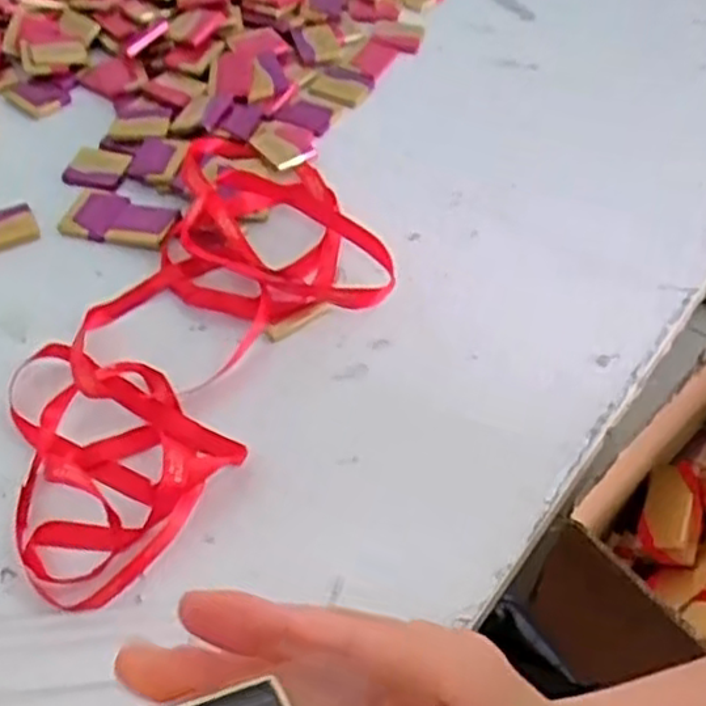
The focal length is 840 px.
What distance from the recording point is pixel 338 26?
2.207 feet

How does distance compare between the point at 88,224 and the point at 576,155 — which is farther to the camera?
the point at 576,155

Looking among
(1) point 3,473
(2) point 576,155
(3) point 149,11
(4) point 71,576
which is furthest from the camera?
(2) point 576,155

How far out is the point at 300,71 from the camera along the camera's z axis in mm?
634

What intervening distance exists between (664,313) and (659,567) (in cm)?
53.8

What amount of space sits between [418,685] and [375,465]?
8.30 inches

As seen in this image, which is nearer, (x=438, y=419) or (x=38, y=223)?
(x=438, y=419)

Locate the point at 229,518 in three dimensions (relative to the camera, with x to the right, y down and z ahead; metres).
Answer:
(-0.059, 0.079, 0.400)

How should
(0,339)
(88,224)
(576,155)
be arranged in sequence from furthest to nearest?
(576,155), (88,224), (0,339)

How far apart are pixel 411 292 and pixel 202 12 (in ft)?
1.075

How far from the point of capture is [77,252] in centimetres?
52.3

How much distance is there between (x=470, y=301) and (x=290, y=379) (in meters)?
0.115

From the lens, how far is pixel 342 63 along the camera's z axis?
647mm

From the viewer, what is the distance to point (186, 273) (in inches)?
19.83

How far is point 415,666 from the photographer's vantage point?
21.5 cm

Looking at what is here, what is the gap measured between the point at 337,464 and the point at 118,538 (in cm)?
11.1

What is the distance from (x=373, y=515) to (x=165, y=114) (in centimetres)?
34.4

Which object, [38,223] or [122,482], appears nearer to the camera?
[122,482]

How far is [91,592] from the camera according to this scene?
37.4 cm

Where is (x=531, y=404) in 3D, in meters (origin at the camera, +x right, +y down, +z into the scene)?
(0.095, 0.027, 0.448)

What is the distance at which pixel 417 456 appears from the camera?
0.426m

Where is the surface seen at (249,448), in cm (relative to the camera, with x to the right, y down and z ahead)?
(-5.2, 4.8, 42.3)

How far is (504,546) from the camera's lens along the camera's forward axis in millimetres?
394
